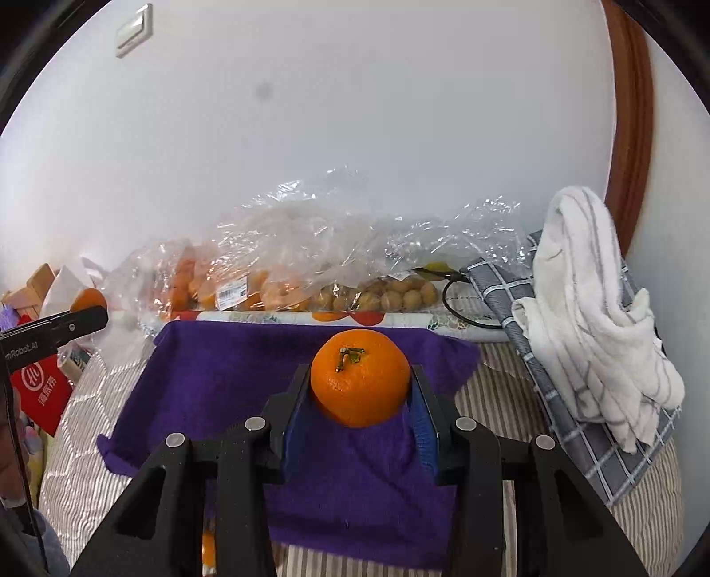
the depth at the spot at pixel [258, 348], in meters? about 0.293m
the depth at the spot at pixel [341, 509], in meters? about 0.171m
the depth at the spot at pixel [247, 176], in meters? about 0.340m
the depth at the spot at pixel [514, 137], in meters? about 0.286m
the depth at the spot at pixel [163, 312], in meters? about 0.324m
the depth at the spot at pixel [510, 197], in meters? about 0.346m
